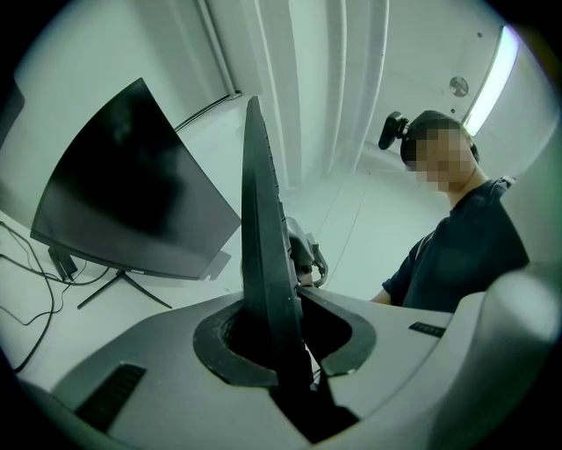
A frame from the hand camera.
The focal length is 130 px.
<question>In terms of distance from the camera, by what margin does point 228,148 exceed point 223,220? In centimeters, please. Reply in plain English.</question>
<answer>9.9 centimeters, approximately.</answer>
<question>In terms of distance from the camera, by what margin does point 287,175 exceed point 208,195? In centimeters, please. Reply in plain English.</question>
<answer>99.8 centimeters, approximately.</answer>
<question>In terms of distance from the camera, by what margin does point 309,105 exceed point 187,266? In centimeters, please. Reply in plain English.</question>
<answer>28.8 centimeters, approximately.</answer>
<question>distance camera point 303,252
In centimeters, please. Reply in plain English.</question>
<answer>Around 17.5 centimeters.</answer>
